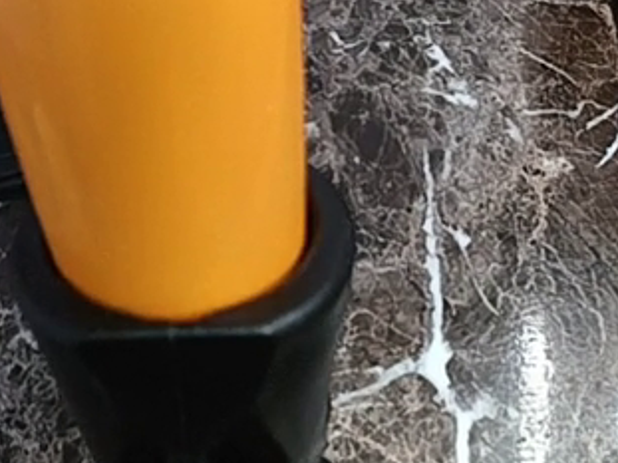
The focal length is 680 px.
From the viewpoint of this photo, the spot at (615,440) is 252 millimetres away.
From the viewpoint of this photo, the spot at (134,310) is 67 millimetres away.
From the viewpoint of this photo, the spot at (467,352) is 270 millimetres away.
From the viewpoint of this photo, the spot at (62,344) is 67 millimetres away.
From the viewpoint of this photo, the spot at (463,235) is 295 millimetres away.
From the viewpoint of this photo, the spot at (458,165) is 311 millimetres away.
